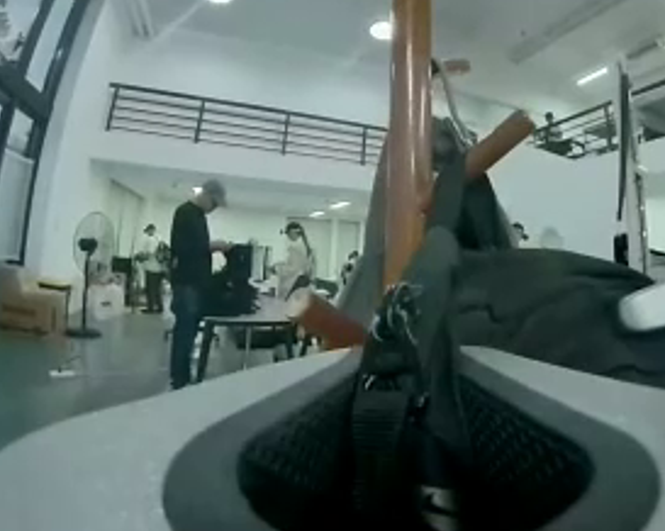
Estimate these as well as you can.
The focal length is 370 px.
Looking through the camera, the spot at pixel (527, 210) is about 449 cm away.
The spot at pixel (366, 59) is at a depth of 619 cm.
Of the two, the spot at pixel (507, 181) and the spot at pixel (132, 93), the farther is the spot at pixel (132, 93).
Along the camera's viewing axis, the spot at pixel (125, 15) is 493 cm out.
